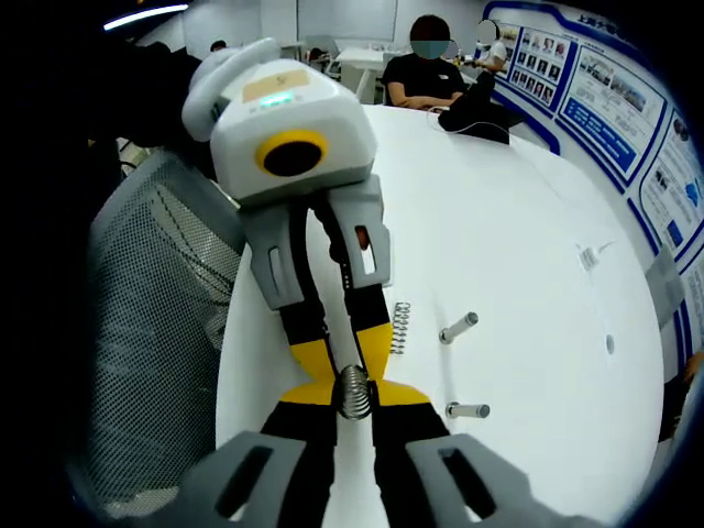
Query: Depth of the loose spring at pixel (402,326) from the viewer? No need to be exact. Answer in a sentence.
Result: I'd say 0.22 metres.
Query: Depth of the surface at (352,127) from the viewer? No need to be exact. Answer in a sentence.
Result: I'd say 0.07 metres.
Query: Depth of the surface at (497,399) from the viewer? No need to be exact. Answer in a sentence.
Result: I'd say 0.18 metres.
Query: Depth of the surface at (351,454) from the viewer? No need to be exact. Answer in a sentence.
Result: I'd say 0.16 metres.
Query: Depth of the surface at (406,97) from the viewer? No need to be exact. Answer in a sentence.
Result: I'd say 0.84 metres.
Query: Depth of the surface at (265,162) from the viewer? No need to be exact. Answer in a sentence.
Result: I'd say 0.07 metres.
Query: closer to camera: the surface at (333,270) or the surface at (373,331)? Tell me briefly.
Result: The surface at (373,331).
